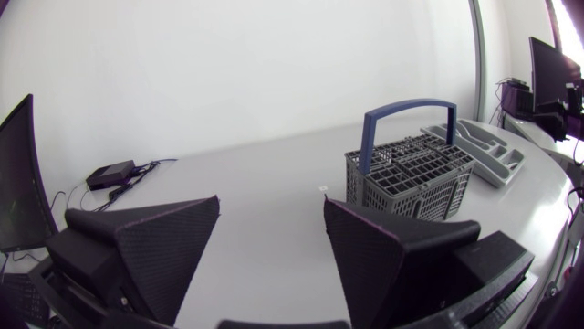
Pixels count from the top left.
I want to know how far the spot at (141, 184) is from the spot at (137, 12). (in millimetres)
668 millimetres
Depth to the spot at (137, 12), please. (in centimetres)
52.2 centimetres
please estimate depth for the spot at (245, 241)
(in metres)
0.347 metres
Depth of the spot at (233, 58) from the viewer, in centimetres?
68.0 centimetres
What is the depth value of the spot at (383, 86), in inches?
32.1 inches
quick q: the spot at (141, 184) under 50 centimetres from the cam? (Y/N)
N
